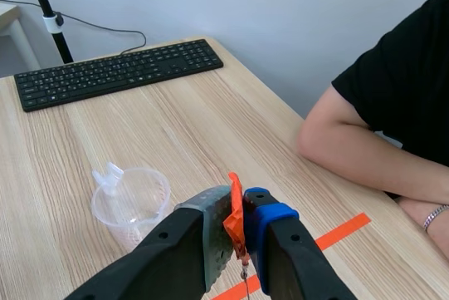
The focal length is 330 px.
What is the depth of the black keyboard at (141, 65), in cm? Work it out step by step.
Actual size ≈ 41.0 cm
Endpoints: (19, 93), (213, 50)
Apparent size = sqrt((213 - 19)^2 + (93 - 50)^2) = 199 px
Depth = focal length * actual size / apparent size = 330 * 41.0 / 199 = 68.0 cm
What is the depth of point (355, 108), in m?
0.511
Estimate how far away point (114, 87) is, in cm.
66.5
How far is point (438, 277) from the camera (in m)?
0.455
